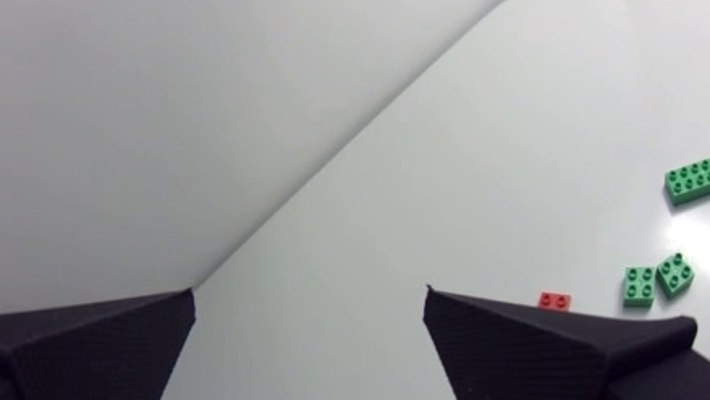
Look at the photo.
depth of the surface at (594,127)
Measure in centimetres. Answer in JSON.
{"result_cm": 39.8}
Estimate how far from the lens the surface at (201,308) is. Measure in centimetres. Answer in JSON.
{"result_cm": 66.4}
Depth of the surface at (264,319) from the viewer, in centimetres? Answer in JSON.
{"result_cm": 54.0}
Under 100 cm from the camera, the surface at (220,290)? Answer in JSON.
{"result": true}
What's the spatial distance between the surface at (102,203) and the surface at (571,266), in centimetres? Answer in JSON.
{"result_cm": 73.8}
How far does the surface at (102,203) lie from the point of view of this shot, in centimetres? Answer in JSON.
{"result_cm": 57.2}
